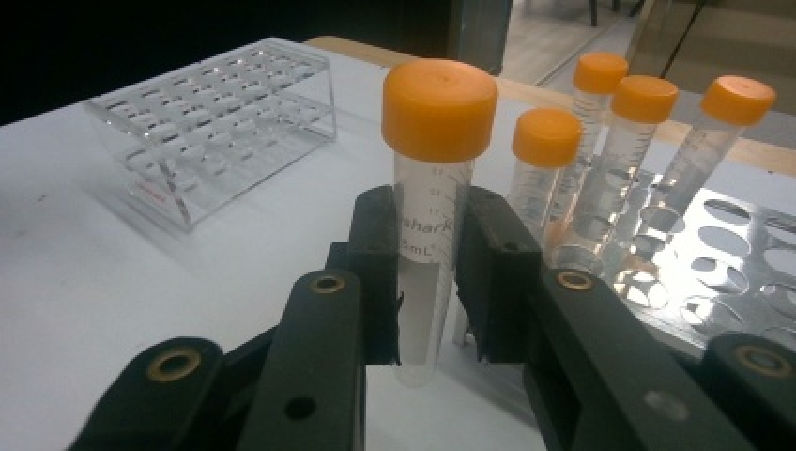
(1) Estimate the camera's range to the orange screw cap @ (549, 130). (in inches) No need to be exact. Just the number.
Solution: 5
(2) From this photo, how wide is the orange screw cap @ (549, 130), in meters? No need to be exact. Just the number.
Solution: 0.02
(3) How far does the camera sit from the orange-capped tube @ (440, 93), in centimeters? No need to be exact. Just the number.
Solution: 7
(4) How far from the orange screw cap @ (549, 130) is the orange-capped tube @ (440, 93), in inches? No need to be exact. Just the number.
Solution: 3
